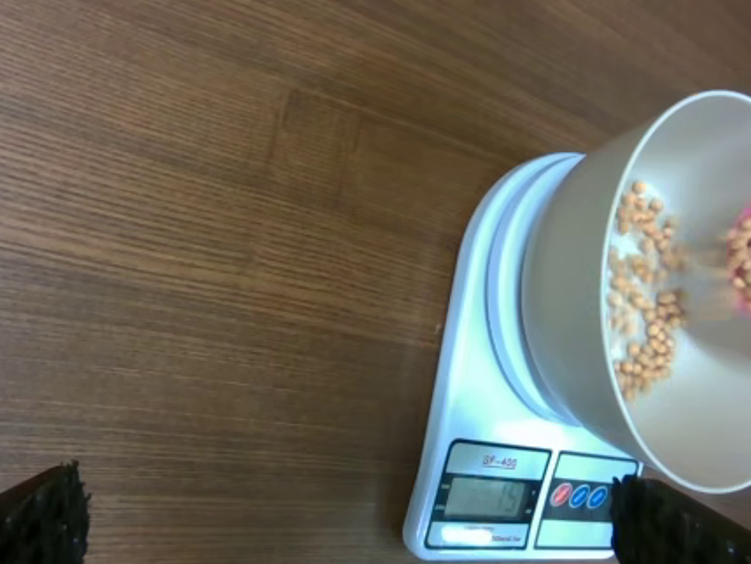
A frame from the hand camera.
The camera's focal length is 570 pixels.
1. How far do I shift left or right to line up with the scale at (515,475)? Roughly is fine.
right: 8 cm
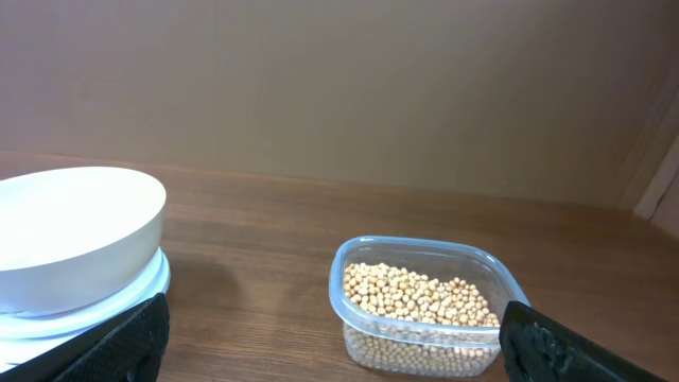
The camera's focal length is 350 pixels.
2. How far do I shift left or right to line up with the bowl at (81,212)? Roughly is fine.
left: 27 cm
